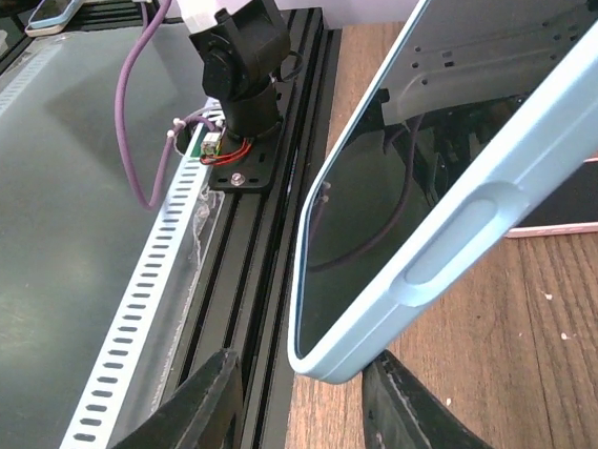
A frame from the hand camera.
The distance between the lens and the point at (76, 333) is 14.4 inches.
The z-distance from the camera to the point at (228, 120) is 18.3 inches.
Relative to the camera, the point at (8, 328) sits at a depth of 15.0 inches.
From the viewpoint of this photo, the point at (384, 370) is 3.2 inches away.
